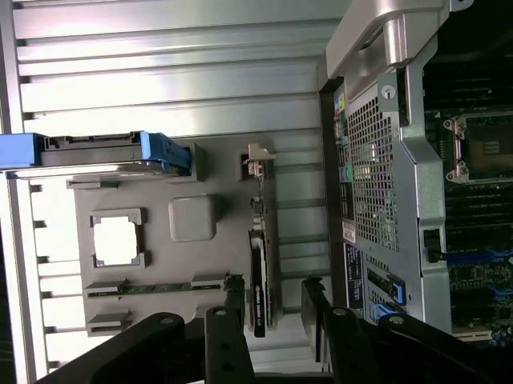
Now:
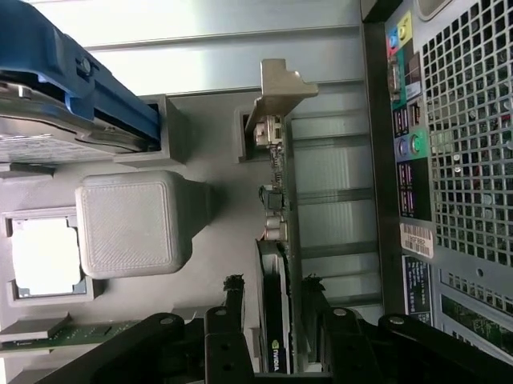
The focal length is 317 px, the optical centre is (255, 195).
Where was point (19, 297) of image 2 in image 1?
[97, 266]
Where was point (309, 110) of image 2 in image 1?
[285, 146]
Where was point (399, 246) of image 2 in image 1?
[341, 237]
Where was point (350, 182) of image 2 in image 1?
[312, 194]
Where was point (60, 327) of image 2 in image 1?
[122, 286]
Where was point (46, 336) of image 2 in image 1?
[116, 290]
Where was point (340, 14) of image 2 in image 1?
[306, 83]
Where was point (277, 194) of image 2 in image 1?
[260, 203]
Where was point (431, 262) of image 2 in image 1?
[355, 245]
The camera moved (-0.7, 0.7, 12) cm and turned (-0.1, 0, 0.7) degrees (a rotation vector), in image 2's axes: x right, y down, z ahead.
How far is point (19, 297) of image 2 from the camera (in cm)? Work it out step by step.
Same point in image 1: (97, 266)
Lens distortion: small
Without the rotation = (97, 266) rotated by (0.1, 0, -0.7) degrees = (98, 267)
Disparity in x = 98 - 19 = 79 px
Pixels from centre = 98 - 255 = -157 px
Depth = (focal length · move right - pixels from centre · move ahead) / disparity = (317 · (-0.7) - (-157) · 12) / 79 = (-221.9 - (-1884)) / 79 = 1662.1 / 79 = 21.0 cm
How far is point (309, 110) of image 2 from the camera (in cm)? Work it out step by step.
Same point in image 1: (285, 146)
Lens distortion: small
Without the rotation = (285, 146) rotated by (0.1, 0, -0.7) degrees = (284, 145)
Disparity in y = 145 - 110 = 35 px
Pixels from centre = 145 - 195 = -50 px
Depth = (focal length · move down - pixels from centre · move ahead) / disparity = (317 · 0.7 - (-50) · 12) / 35 = (221.9 - (-600)) / 35 = 821.9 / 35 = 23.5 cm
